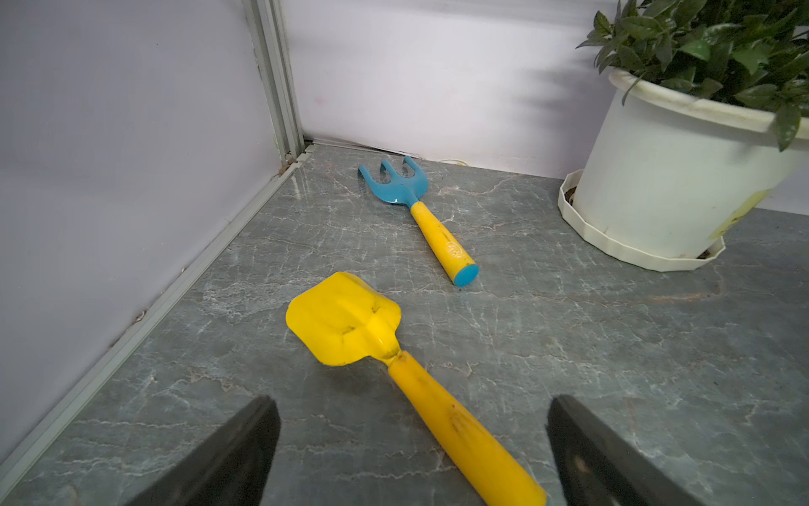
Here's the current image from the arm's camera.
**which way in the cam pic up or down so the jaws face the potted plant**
up

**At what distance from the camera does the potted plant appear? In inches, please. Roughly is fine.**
8

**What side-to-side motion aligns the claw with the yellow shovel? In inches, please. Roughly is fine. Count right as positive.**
-2

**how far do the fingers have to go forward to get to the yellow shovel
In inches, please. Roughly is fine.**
4

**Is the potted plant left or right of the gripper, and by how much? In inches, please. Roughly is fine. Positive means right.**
8

